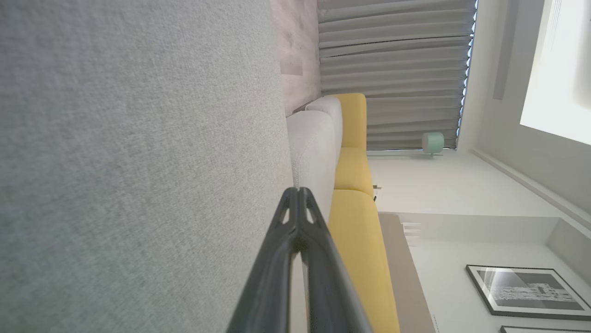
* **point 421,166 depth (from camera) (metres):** 2.913
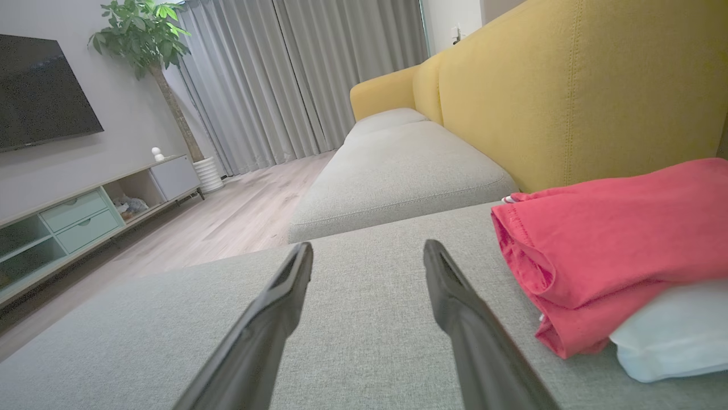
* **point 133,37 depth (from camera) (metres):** 2.489
